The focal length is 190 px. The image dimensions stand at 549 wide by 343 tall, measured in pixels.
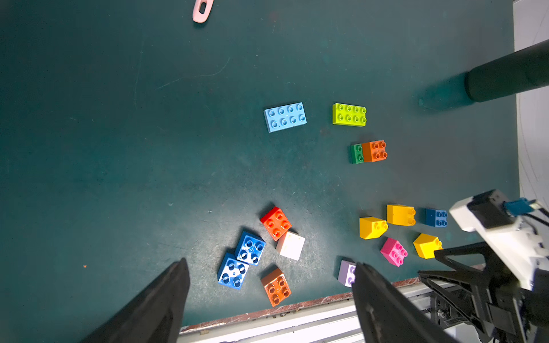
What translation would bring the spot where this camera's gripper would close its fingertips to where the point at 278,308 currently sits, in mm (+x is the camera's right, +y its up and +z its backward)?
(11, -149, -193)

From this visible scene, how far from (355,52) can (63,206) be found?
1.521 feet

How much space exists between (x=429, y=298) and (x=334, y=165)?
0.333 m

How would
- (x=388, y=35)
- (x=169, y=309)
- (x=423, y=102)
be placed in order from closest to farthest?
(x=169, y=309) < (x=388, y=35) < (x=423, y=102)

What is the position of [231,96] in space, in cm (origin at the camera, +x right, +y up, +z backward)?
(-5.6, 9.3, -27.0)

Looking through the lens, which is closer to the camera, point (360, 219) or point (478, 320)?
point (478, 320)

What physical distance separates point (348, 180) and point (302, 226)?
0.367 feet

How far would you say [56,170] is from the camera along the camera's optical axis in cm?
20.8

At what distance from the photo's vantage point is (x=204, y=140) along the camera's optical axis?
0.257m

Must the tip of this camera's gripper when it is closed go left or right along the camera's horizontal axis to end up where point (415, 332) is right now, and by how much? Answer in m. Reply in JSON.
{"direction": "right", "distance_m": 0.042}

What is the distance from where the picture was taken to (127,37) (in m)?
0.231

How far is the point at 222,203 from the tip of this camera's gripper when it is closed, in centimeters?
18.1

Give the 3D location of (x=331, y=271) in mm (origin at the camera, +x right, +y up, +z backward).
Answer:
(99, -163, -318)

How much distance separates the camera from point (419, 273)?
0.291 meters

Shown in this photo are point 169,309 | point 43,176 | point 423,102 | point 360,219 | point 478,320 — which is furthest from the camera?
point 423,102

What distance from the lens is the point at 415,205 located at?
385 millimetres

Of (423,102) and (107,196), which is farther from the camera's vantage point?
(423,102)

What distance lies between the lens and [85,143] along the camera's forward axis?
0.708 feet

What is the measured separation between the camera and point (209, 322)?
0.841 feet

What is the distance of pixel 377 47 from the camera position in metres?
0.361

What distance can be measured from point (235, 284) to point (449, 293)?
0.938 feet

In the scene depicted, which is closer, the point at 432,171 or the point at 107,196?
the point at 107,196

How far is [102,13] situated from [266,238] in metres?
0.333

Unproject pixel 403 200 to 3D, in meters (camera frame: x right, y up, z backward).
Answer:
(0.256, -0.061, -0.373)

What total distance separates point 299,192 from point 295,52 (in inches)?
8.19

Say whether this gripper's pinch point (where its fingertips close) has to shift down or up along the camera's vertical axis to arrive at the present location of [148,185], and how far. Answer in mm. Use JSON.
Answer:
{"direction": "up", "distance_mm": 29}

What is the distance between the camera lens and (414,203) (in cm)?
38.4
